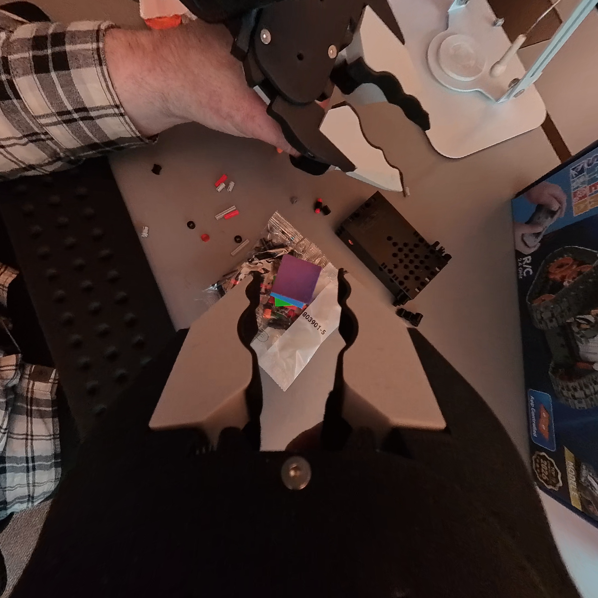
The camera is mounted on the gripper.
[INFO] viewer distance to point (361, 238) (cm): 25.3
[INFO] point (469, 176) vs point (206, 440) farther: point (469, 176)
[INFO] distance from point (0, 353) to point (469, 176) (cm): 58.0
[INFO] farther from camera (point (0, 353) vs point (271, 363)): point (0, 353)
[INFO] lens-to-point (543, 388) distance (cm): 25.1
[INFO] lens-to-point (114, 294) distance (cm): 22.8
